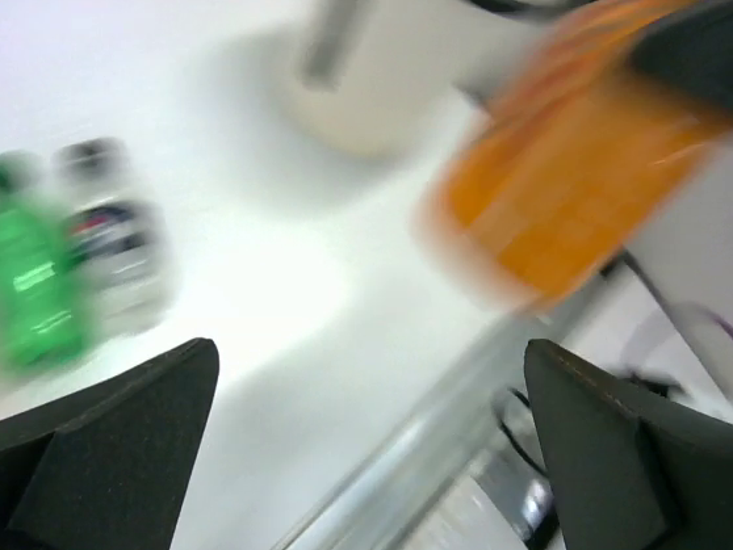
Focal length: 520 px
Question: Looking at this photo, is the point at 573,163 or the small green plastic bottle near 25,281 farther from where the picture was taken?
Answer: The small green plastic bottle near 25,281.

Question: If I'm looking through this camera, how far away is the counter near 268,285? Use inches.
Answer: 19.0 in.

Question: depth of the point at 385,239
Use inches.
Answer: 21.9 in.

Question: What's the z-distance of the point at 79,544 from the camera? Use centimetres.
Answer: 8.6 cm.

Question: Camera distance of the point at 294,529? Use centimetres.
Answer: 42.0 cm.

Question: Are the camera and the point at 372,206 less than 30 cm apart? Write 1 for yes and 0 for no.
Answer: 0

